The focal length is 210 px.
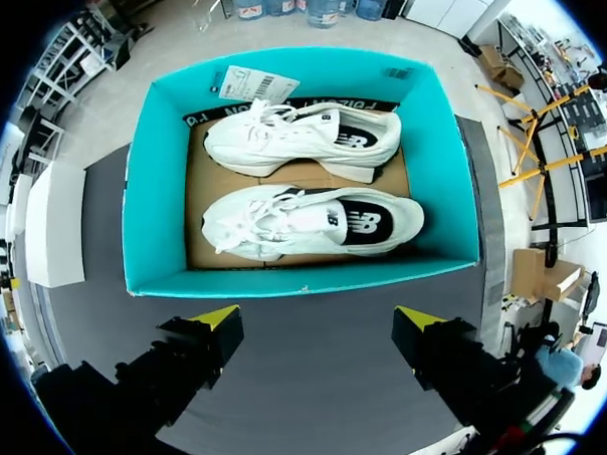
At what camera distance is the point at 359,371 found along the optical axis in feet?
1.039

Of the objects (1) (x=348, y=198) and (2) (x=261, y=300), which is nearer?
(1) (x=348, y=198)

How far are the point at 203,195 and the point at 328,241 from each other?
0.761 feet

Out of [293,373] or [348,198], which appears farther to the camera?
[293,373]

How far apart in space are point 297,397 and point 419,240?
1.214 feet

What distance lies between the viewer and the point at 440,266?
19.1 centimetres

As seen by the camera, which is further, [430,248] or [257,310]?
[257,310]

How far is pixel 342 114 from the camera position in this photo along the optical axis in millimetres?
260

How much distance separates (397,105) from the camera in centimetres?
31.4

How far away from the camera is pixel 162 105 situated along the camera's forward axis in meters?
0.226

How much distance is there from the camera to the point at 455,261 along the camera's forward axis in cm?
20.1

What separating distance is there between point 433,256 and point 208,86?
0.418 metres

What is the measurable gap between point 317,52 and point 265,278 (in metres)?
0.289

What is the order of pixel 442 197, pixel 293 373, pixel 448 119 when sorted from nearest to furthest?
pixel 448 119 < pixel 442 197 < pixel 293 373

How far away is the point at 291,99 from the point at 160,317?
1.534 ft

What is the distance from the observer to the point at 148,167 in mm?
218

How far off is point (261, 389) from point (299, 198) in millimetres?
357

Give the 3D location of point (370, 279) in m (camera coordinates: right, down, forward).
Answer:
(0.062, 0.049, 0.186)

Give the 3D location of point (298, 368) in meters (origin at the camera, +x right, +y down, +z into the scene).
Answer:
(-0.012, 0.250, 0.316)

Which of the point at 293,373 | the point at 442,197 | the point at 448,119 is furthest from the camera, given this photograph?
the point at 293,373

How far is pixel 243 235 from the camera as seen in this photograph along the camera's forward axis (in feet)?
0.766

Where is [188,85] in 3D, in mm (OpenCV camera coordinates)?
(-172, -207, 223)

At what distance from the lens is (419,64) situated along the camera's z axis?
196 mm
